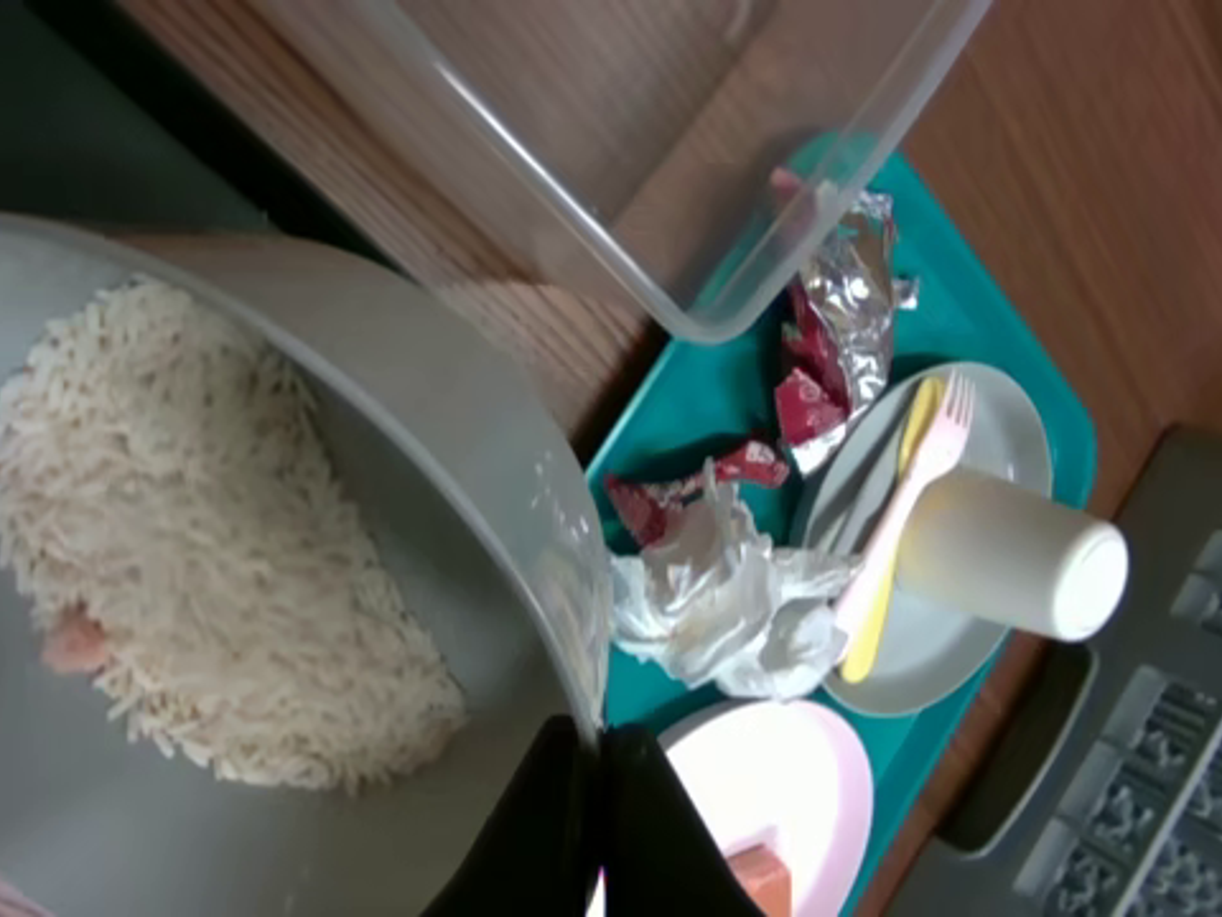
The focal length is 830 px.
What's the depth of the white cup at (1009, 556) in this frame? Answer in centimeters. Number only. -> 37.8
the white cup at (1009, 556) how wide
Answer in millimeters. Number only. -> 63
